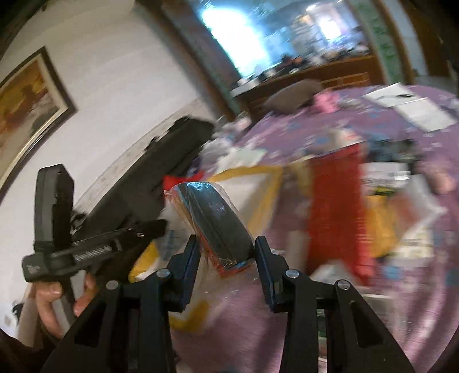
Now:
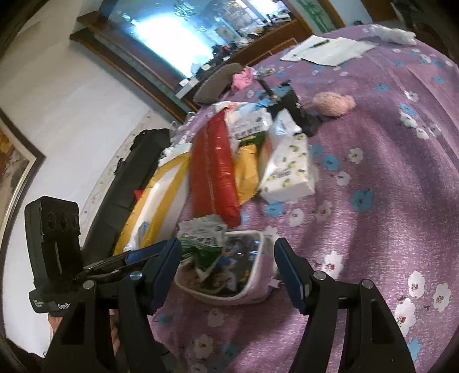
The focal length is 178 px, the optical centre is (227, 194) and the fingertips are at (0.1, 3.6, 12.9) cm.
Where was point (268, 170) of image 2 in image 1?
[405, 237]
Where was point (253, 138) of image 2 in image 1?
[383, 191]
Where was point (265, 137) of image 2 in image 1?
[396, 195]
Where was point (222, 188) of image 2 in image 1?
[362, 243]
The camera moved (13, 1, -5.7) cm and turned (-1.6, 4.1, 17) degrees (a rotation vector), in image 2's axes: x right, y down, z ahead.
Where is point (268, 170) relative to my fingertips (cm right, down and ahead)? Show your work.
Match in image 1: (405, 237)
Lens distortion: too large to triangulate
Depth by eye ≈ 16.7 cm
Right of the camera = (x − centre x) × depth / focal length = (268 − 227) × 16.7 / 178 = 3.8 cm
Down from the camera = (y − centre y) × depth / focal length = (170 − 194) × 16.7 / 178 = -2.3 cm
From the fingertips = (right, down, depth) − fingertips = (3.8, -2.3, 16.7) − (0.1, 3.6, 12.9) = (3.7, -5.9, 3.8) cm
If I closed now, would that point be between the fingertips? no
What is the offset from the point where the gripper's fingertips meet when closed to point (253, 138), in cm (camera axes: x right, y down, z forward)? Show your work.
Match in image 1: (383, 191)
Lens distortion: too large to triangulate
Depth by eye ≈ 21.0 cm
Right of the camera ≈ 3.2 cm
Down from the camera ≈ -6.9 cm
From the fingertips = (right, down, depth) − fingertips = (3.2, -6.9, 21.0) − (0.1, 3.6, 12.9) = (3.1, -10.5, 8.1) cm
If I closed now, would that point be between the fingertips? no
